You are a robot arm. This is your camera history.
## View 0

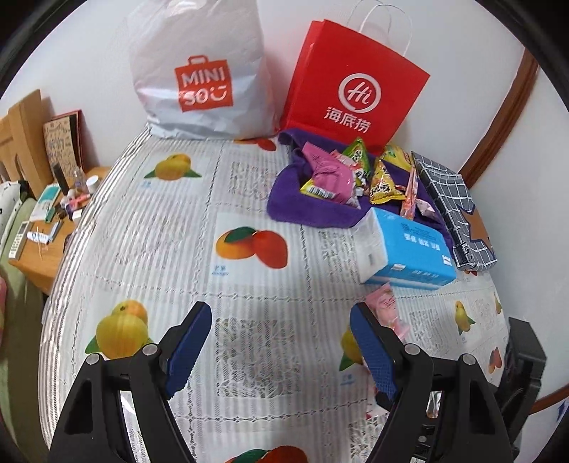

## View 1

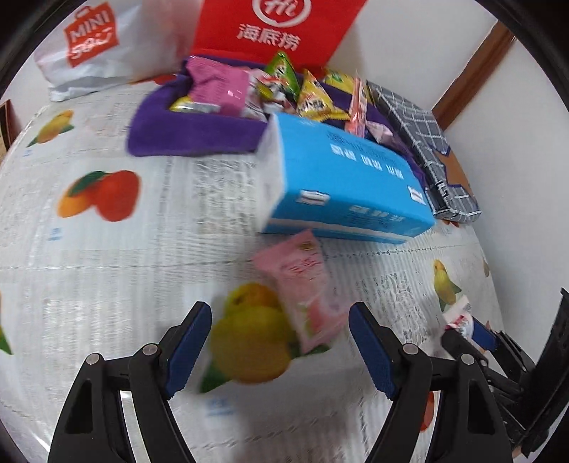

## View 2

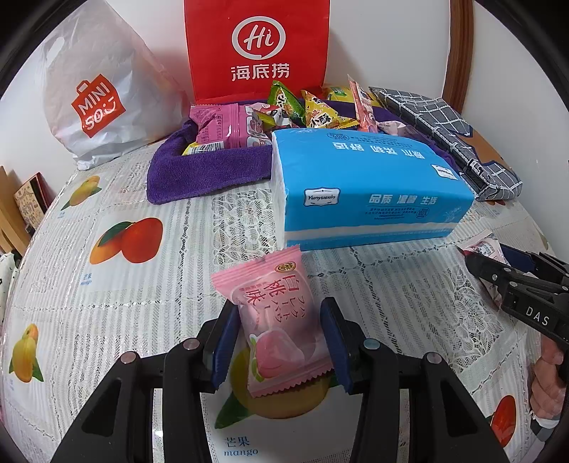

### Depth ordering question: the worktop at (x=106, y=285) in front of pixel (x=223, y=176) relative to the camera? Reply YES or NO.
YES

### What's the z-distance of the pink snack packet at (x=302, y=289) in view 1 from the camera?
12.9 cm

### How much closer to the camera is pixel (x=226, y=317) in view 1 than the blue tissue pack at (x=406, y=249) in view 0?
10.5 cm

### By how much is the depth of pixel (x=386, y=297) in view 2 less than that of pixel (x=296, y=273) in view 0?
11.4 cm

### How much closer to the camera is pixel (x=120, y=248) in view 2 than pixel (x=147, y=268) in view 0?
4.4 cm

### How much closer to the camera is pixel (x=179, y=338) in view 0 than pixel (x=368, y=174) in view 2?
3.9 cm

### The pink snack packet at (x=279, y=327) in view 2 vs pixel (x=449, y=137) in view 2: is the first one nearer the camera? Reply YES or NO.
YES

